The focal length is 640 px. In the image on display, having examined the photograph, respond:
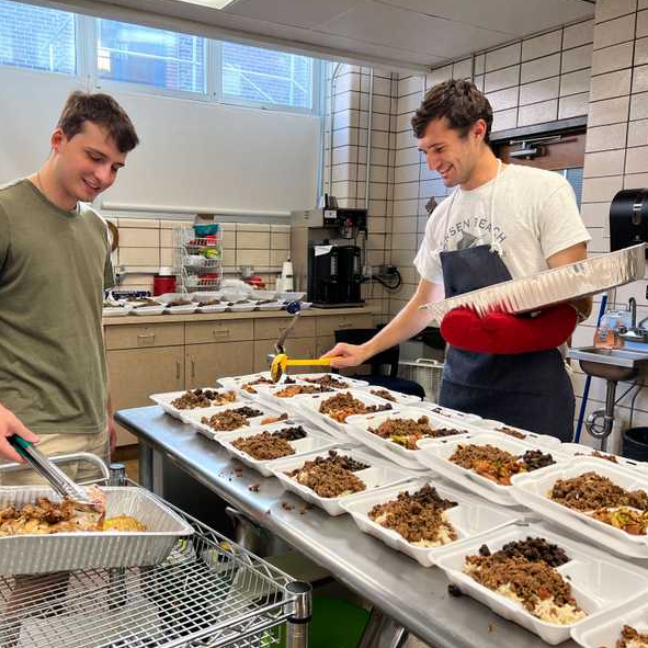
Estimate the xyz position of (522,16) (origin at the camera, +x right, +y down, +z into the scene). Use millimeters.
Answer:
(1202, -1859, 3841)

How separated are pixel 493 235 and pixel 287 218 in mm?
3731

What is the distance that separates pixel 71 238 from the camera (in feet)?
5.39

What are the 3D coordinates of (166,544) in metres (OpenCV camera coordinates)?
(-0.26, 0.37, 1.06)

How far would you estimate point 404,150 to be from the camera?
17.7 feet

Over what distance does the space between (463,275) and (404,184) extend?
362cm

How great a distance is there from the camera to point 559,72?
400cm

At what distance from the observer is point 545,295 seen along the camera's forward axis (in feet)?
4.77

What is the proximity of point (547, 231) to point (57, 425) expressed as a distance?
1.43 meters

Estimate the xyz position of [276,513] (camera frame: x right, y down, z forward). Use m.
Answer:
(-0.10, 0.39, 1.31)

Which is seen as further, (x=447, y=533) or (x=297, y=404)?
(x=297, y=404)

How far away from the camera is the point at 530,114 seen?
4210 millimetres

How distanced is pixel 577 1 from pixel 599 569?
139 inches

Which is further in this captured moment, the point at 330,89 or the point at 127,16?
the point at 330,89

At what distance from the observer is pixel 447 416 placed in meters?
1.79

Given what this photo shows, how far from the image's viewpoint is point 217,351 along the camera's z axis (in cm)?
441

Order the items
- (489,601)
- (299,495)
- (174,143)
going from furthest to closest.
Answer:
(174,143)
(299,495)
(489,601)

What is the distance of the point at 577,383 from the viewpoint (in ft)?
12.4

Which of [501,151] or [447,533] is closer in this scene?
[447,533]

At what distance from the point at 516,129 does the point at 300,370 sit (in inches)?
86.9

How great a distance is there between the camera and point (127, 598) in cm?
102

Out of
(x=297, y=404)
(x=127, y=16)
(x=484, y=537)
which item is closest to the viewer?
(x=484, y=537)

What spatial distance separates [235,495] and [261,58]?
4.60 metres
